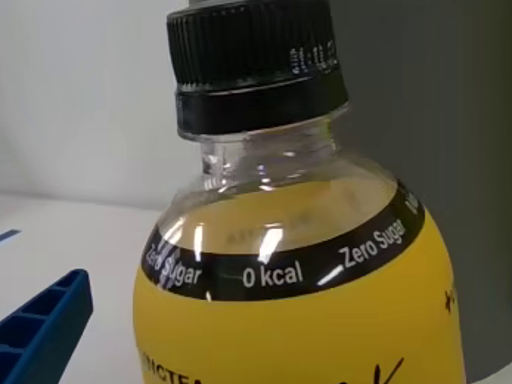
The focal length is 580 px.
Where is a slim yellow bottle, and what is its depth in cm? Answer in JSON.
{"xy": [300, 355], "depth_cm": 8.6}
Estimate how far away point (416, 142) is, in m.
0.249
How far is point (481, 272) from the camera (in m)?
0.280
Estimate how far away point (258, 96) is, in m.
0.097
